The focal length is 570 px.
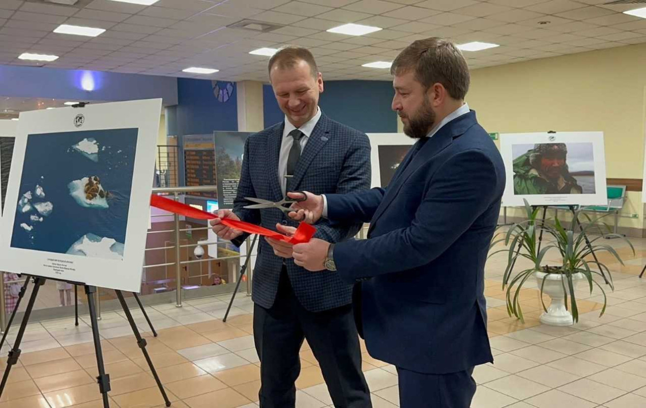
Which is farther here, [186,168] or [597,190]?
[186,168]

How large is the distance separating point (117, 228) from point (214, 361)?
66.2 inches

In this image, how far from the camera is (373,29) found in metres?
8.58

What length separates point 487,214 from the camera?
58.7 inches

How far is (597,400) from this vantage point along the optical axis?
10.3 ft

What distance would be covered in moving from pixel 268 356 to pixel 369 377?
1617 millimetres

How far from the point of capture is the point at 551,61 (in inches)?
433

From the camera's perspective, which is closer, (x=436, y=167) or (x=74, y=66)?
(x=436, y=167)

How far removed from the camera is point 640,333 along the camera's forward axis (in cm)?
430

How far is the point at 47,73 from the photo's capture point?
13.3 metres

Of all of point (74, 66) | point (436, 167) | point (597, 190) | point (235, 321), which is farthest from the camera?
point (74, 66)

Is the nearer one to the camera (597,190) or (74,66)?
(597,190)

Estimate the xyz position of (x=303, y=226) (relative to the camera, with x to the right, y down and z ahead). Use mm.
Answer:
(-54, 63, 1571)

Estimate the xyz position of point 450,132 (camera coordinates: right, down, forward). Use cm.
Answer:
(33, -19, 149)

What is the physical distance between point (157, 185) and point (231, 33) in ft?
23.5

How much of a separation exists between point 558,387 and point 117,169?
2.69 meters

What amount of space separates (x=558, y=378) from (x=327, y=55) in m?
8.17

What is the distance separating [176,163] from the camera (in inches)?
639

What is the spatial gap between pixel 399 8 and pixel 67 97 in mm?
9323

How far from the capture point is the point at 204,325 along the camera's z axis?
459 cm

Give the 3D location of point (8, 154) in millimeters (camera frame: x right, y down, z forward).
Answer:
(-2049, -325, 3732)

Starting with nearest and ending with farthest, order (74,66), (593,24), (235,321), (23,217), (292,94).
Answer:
(292,94) < (23,217) < (235,321) < (593,24) < (74,66)

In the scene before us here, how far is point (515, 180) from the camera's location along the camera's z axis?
20.4 feet
